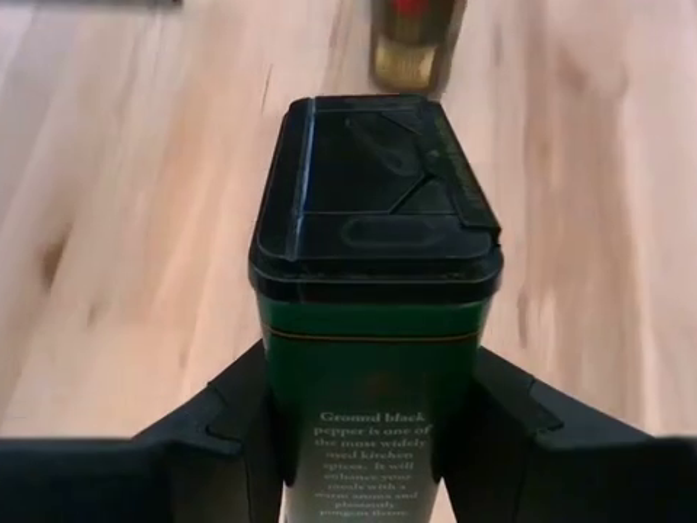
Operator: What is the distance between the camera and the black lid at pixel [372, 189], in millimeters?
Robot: about 67 millimeters
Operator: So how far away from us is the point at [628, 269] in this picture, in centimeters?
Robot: about 25 centimeters
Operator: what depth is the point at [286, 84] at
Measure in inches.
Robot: about 12 inches
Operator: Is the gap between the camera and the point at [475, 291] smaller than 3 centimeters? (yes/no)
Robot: no
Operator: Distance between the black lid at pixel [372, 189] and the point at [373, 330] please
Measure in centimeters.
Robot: about 2 centimeters
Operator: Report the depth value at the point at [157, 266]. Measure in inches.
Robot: about 10 inches
